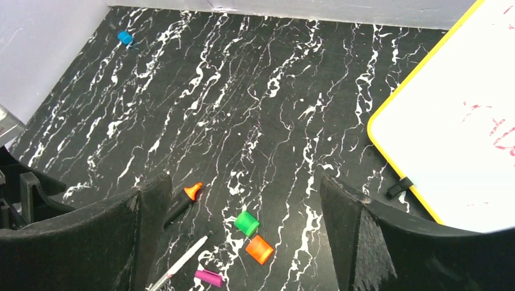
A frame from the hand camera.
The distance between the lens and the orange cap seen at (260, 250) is 36.5 centimetres.
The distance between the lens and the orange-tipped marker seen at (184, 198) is 42.5 centimetres.
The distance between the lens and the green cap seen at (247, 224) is 38.5 centimetres.
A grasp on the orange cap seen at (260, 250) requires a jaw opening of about 3.2 centimetres.
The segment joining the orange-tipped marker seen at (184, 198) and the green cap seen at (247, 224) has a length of 11.4 centimetres.
